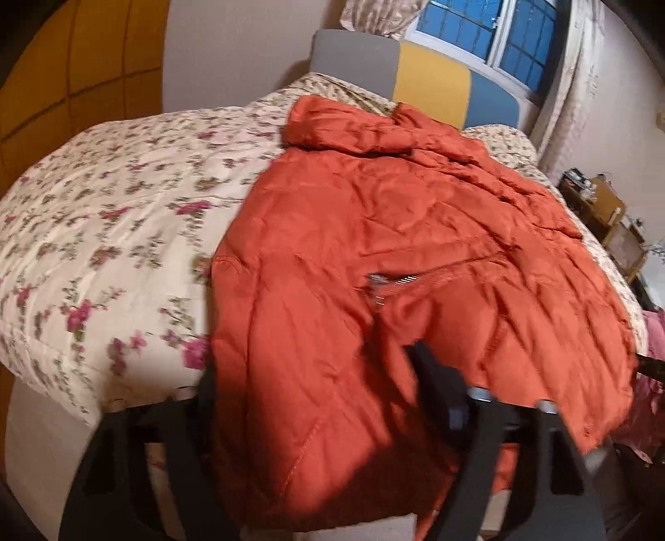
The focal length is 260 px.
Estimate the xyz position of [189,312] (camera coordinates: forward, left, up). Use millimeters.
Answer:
(116, 74, -18)

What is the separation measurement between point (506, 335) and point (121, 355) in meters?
0.198

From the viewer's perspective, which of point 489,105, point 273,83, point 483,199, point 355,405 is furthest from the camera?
point 273,83

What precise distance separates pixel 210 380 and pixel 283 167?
0.559 ft

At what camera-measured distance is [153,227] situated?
15.4 centimetres

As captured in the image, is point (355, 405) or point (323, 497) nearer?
point (323, 497)

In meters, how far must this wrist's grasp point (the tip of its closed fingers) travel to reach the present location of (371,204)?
0.104

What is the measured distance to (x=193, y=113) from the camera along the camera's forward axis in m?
0.391

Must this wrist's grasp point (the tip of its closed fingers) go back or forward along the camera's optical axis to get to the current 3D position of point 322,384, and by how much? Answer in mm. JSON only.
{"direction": "back", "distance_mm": 39}

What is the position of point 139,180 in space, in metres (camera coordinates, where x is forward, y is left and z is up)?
(0.206, 0.212, 0.107)

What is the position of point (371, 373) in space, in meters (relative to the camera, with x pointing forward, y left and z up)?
(0.101, -0.016, -0.040)

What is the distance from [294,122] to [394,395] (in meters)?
0.298

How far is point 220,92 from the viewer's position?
43.49 inches

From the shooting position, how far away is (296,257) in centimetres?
12.8

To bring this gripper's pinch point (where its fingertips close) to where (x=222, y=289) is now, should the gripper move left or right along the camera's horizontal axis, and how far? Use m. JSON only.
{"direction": "left", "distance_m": 0.051}

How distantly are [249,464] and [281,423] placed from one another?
2.2 centimetres

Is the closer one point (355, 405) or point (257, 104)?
point (355, 405)

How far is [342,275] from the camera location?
0.426 ft

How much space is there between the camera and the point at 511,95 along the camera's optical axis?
2.890 feet

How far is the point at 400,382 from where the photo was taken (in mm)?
92

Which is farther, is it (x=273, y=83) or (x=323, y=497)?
(x=273, y=83)

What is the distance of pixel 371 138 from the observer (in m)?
0.247

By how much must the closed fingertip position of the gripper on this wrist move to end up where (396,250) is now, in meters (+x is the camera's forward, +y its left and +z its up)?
(0.020, -0.039, 0.052)

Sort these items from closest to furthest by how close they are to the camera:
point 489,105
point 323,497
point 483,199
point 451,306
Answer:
point 323,497, point 451,306, point 483,199, point 489,105

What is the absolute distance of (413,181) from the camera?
213mm

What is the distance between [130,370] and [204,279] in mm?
66

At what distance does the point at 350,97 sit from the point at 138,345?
1124 mm
